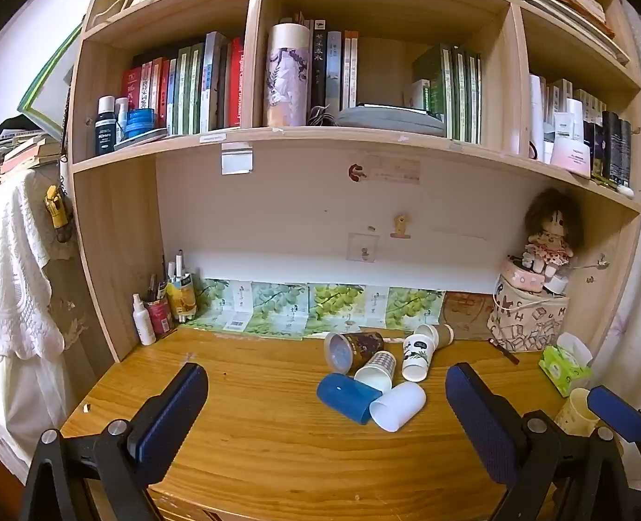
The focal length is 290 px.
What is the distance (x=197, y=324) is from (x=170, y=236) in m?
0.259

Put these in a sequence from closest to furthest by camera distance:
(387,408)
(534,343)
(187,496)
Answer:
1. (187,496)
2. (387,408)
3. (534,343)

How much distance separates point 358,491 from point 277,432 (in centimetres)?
16.9

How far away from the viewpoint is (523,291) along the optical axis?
1.854 ft

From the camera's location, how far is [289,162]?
0.642 meters

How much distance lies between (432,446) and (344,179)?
0.579 meters

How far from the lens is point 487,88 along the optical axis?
38.6 centimetres

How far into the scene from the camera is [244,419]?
1.418ft

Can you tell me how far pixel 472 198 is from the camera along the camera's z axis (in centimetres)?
62.7

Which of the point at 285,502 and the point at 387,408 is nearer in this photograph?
the point at 285,502

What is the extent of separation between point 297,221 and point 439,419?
1.759 ft

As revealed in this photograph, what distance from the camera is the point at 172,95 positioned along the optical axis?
458 mm

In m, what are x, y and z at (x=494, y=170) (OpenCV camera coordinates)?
(0.431, -0.233, 0.594)

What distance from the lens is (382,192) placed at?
2.130ft

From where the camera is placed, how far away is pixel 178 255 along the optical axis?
67.2 centimetres

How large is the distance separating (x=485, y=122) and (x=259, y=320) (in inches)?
27.94

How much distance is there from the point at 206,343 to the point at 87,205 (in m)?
0.427

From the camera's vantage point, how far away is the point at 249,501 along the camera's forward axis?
283 millimetres

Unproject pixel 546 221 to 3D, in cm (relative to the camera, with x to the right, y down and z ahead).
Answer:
(56.8, -11.2, 55.2)

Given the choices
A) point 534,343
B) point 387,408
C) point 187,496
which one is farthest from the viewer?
point 534,343

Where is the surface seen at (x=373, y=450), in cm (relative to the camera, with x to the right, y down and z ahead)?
(8.4, 30.1, 37.9)

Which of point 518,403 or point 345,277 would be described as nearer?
point 518,403
